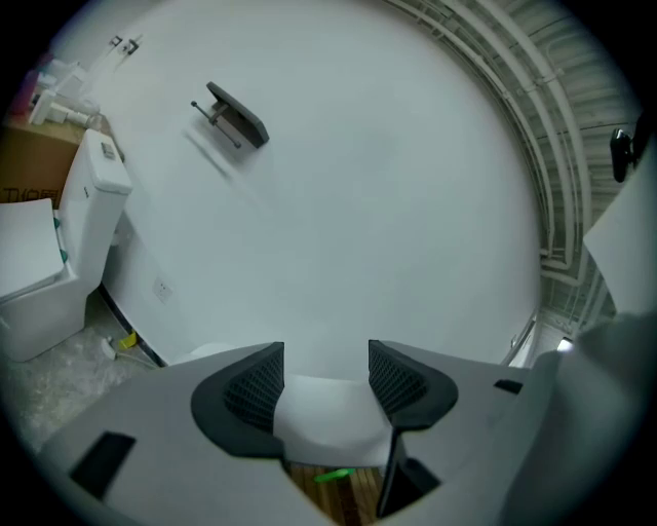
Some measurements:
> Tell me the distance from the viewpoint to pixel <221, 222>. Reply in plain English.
The camera is separated from pixel <221, 222> by 42 centimetres.
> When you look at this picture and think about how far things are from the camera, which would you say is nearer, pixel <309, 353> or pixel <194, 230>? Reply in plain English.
Between pixel <309, 353> and pixel <194, 230>, the one closer to the camera is pixel <194, 230>.
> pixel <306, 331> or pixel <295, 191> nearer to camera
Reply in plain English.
Of pixel <306, 331> and pixel <295, 191>, the lower depth value goes to pixel <295, 191>.
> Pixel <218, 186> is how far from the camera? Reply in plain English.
Pixel <218, 186> has a depth from the camera of 40 centimetres.
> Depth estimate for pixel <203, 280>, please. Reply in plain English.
From the viewpoint of this photo, pixel <203, 280> is 44 centimetres away.
